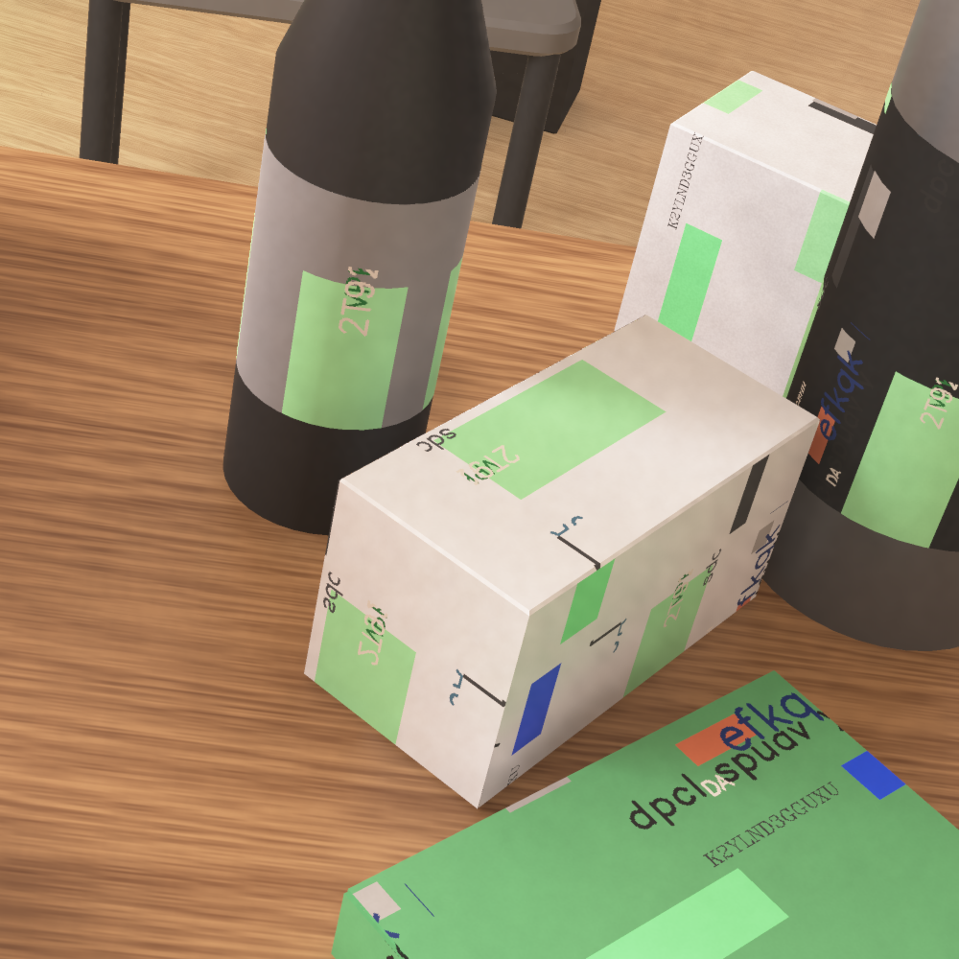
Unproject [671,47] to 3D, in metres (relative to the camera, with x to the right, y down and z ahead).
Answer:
(0.281, -0.632, 2.783)

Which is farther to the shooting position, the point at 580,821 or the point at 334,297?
the point at 334,297

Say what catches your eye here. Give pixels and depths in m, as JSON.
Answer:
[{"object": "box", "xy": [551, 550], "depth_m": 0.472}]

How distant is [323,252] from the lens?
0.512 meters

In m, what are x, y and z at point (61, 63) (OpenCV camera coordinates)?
(-0.527, -0.524, 2.399)

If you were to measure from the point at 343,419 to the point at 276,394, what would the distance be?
0.81 inches

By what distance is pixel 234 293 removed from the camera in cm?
66.3

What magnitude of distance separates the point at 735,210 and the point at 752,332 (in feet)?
0.145

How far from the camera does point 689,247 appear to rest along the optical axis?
2.151ft

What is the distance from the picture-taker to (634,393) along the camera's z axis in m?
0.534

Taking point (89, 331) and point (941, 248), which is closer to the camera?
point (941, 248)

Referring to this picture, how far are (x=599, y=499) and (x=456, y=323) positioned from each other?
0.642 feet

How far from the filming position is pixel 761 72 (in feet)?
9.096

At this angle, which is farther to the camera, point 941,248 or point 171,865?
point 941,248

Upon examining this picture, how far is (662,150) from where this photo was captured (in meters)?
2.518

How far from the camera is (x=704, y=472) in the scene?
0.511 m

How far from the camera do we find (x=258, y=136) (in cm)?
234.4

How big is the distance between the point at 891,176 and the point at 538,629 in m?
0.161
